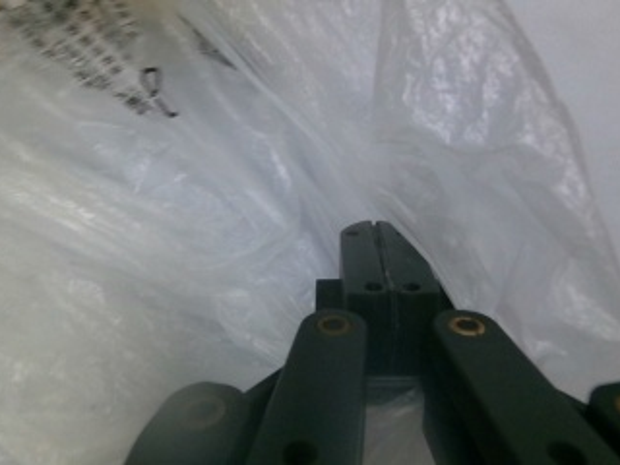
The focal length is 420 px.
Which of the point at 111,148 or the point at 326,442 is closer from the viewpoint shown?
the point at 326,442

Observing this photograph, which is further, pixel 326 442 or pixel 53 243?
pixel 53 243

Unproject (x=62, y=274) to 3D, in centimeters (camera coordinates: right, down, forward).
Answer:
(-8.6, 1.5, 15.3)

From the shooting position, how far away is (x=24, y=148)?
0.16m

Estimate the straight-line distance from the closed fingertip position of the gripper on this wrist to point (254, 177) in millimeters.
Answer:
73

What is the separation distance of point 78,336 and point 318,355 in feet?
0.37

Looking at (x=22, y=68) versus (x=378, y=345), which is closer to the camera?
(x=378, y=345)

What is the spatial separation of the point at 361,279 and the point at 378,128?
0.328ft

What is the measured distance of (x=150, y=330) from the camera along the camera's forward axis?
0.494 ft

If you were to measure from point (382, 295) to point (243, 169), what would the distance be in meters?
0.10

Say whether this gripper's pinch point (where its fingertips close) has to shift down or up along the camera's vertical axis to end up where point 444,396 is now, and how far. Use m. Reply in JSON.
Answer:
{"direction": "down", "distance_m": 0.022}

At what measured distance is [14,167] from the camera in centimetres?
15.7

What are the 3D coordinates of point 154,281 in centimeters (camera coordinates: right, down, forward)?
(-5.6, 1.8, 15.7)

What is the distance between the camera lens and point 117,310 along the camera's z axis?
151mm

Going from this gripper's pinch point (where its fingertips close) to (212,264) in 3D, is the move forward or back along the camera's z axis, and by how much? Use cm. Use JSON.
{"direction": "forward", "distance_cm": 5.1}

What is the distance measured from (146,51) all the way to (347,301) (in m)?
0.14

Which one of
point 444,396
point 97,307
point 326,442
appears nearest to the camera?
point 326,442

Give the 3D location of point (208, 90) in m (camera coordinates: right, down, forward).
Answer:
(-0.040, -0.056, 0.169)

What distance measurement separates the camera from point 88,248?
0.510 ft

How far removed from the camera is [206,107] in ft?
0.55

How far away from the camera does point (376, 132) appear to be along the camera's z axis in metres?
0.17

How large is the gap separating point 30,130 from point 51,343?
78mm

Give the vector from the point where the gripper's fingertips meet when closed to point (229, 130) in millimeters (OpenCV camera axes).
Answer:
(-47, -47, 57)

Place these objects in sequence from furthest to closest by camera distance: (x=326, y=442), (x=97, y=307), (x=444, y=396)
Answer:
(x=97, y=307) → (x=444, y=396) → (x=326, y=442)

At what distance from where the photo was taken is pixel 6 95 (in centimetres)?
16.1

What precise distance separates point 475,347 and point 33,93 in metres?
0.17

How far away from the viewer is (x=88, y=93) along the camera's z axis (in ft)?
0.54
